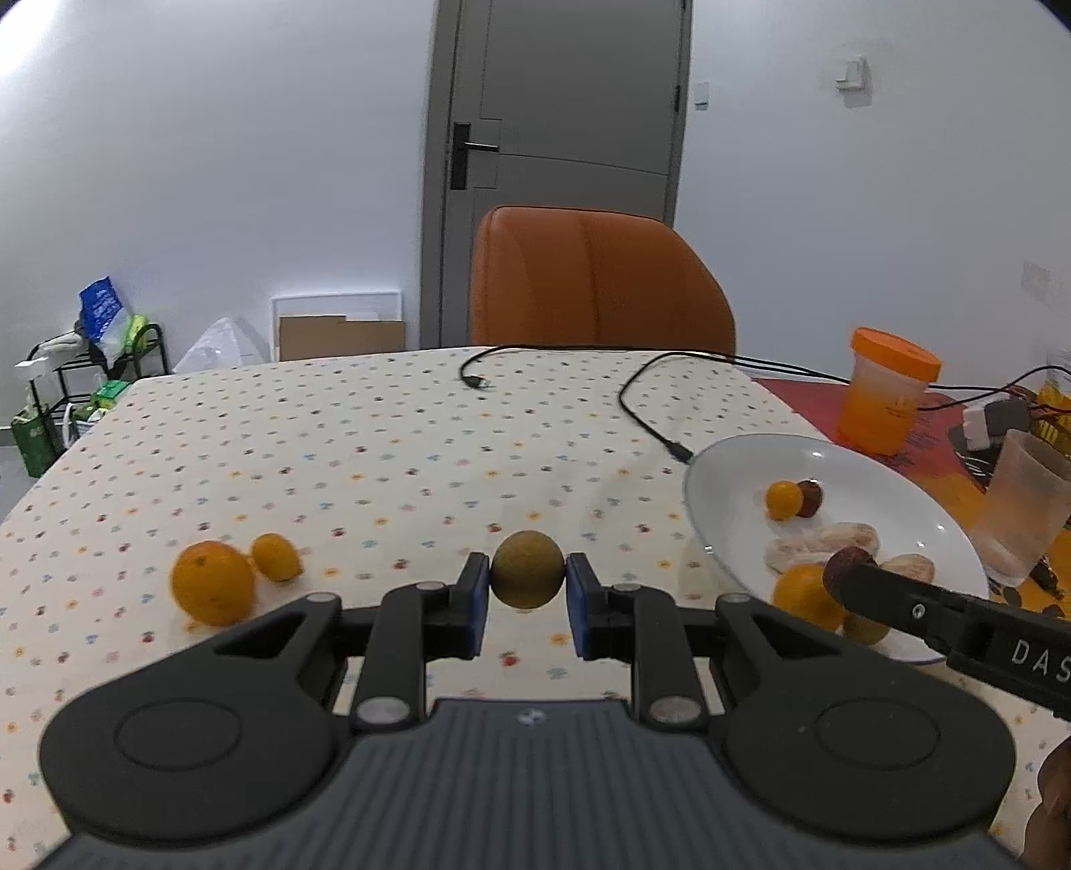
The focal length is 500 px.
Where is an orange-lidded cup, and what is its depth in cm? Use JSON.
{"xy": [894, 373], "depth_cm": 36.5}
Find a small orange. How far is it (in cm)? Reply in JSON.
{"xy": [213, 584], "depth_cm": 17.8}
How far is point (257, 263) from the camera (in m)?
1.402
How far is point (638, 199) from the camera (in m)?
1.559
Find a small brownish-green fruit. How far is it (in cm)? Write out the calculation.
Position in the image: (526, 566)
Endpoints: (527, 531), (527, 608)
Apparent span = 608 − 531 = 77 px
Real span ≈ 2.3 cm
Distance = focal length × real span / apparent span = 500 × 2.3 / 77 = 14.9 cm
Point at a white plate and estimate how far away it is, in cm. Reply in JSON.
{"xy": [727, 481], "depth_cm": 29.2}
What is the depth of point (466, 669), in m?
0.193
